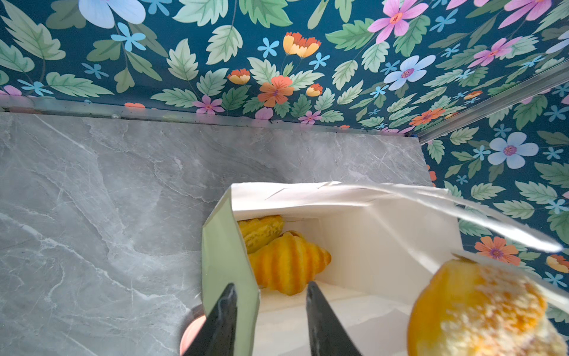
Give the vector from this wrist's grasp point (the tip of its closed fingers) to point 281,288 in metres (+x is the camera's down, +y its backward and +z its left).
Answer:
(0.078, -0.160, -0.011)

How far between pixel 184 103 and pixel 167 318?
35.0cm

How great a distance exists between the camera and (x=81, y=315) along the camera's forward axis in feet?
0.881

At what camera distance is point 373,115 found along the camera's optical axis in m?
0.548

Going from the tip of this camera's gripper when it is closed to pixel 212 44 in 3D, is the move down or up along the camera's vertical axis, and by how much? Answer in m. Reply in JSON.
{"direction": "up", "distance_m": 0.236}

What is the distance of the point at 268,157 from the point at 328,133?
0.189 meters

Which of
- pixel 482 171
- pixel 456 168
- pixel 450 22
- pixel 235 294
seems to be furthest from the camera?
pixel 456 168

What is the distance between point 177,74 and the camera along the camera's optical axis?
32.7 cm

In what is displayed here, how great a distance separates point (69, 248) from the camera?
11.06 inches

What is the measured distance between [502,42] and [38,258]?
825mm

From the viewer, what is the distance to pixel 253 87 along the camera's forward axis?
1.247 ft

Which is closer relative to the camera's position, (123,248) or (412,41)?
(123,248)

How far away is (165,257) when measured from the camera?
32.1 centimetres

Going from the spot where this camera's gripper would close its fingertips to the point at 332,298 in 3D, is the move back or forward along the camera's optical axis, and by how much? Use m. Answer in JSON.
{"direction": "forward", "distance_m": 0.154}

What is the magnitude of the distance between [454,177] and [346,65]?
1.870 feet

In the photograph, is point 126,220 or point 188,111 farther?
point 188,111

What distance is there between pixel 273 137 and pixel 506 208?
67.0cm

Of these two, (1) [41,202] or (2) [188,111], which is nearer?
(1) [41,202]

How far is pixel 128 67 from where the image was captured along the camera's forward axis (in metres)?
0.303

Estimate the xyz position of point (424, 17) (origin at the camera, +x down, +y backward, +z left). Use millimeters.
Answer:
(-230, -300, -230)

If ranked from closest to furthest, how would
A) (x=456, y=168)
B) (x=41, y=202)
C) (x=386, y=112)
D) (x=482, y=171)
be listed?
1. (x=41, y=202)
2. (x=386, y=112)
3. (x=482, y=171)
4. (x=456, y=168)

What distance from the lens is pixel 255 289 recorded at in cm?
9.7

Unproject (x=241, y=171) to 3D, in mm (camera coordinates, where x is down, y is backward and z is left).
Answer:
(-15, -406, 65)

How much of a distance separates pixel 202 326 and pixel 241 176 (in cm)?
34.3

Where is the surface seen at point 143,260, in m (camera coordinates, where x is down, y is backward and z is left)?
(0.117, -0.310, 0.201)

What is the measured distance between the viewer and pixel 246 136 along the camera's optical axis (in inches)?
16.97

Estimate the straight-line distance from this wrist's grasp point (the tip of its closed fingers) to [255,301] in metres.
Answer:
0.010
